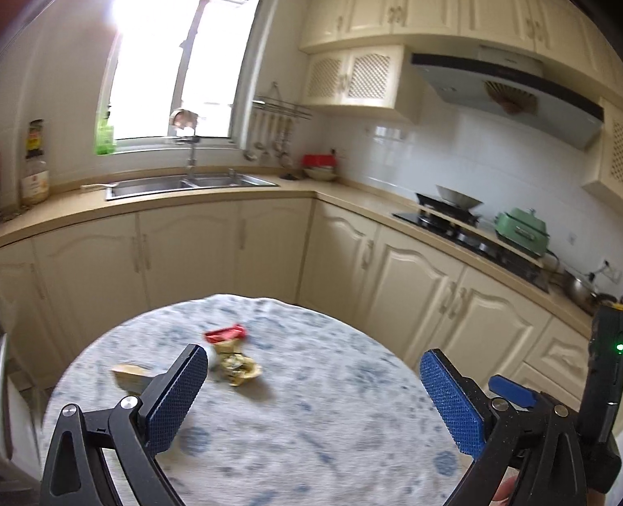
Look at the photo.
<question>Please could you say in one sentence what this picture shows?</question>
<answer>It shows a gripper held over a cloth-covered table in a kitchen, with cabinets, a sink and a stove behind it.</answer>
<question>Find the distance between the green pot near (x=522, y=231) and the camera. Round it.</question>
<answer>0.72 m</answer>
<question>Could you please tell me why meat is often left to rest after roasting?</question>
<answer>Resting lets the juices settle back through the meat, so less is lost when it is carved.</answer>
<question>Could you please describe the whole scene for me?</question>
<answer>A kitchen with cream cabinets and a long counter holds a sink under a bright window and a stove beneath a range hood. In front is a round table with a patterned cloth and a few small items on it, including crumpled wrappers. Two dark gripper fingers with blue textured pads reach in from the bottom of the view.</answer>
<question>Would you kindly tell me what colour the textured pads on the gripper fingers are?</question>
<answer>The pads are blue.</answer>
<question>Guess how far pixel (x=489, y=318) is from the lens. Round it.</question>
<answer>0.78 m</answer>
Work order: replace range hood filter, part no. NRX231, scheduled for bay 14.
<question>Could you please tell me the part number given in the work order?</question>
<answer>NRX231</answer>
